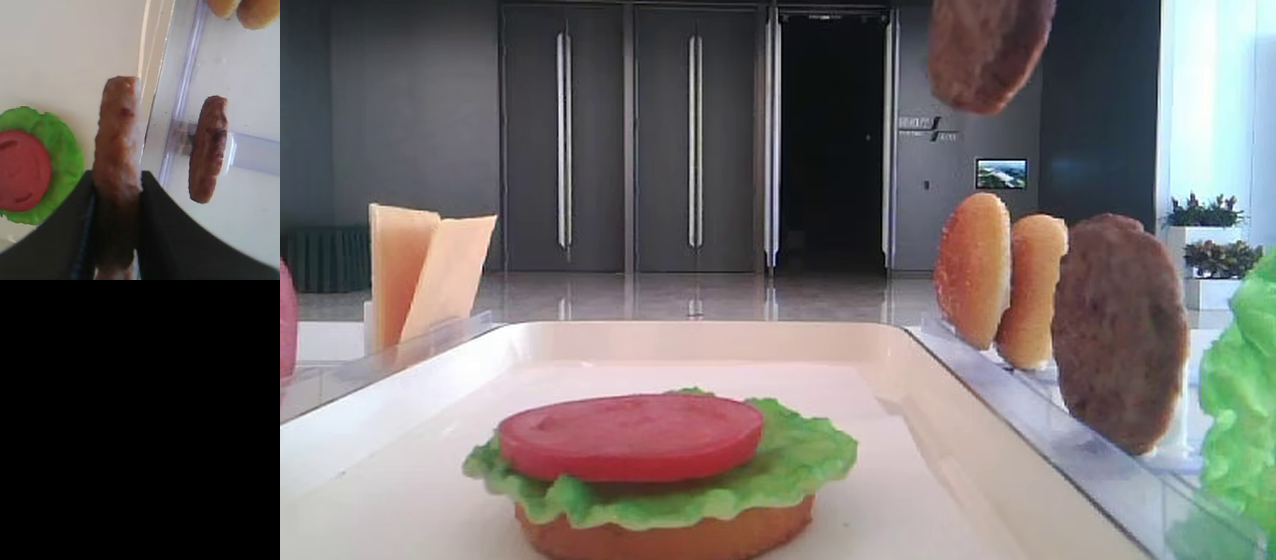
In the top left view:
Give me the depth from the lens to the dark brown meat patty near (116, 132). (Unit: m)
About 0.102 metres from the camera.

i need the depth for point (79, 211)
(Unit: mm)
Somewhere near 86 millimetres.

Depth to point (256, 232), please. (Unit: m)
Its depth is about 0.325 metres.

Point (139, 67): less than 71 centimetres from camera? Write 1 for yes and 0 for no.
1

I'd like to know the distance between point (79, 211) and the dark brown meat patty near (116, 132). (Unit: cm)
Looks like 2.9 centimetres.

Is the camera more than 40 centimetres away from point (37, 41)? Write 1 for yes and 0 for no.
0

